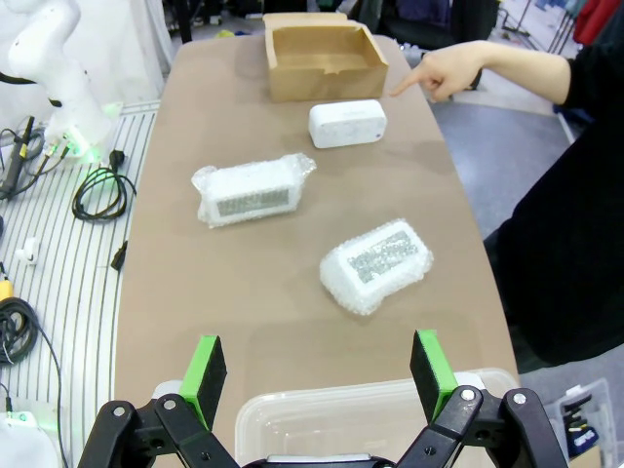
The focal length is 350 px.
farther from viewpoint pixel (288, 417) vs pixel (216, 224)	Pixel (216, 224).
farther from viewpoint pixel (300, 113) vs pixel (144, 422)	Pixel (300, 113).
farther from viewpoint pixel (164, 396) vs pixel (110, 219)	Pixel (110, 219).
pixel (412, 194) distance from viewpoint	607 mm.
